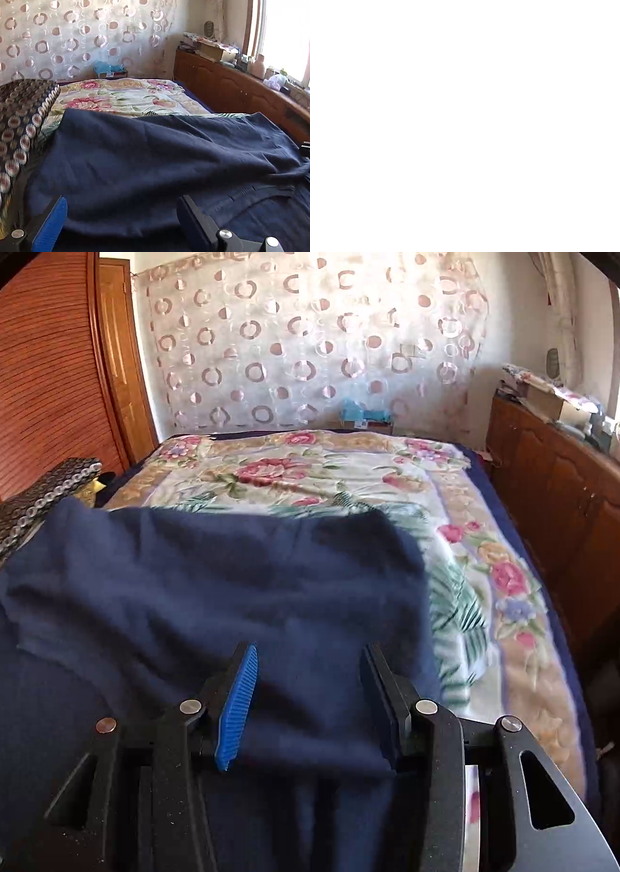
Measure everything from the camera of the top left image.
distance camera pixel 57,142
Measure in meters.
That's 0.199 meters.
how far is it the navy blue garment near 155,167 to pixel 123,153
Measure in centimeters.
I get 4.2 centimeters.
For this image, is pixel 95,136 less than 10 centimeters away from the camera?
No
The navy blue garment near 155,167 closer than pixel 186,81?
Yes
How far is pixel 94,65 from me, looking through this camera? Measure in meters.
The camera is 1.793 meters from pixel 94,65.
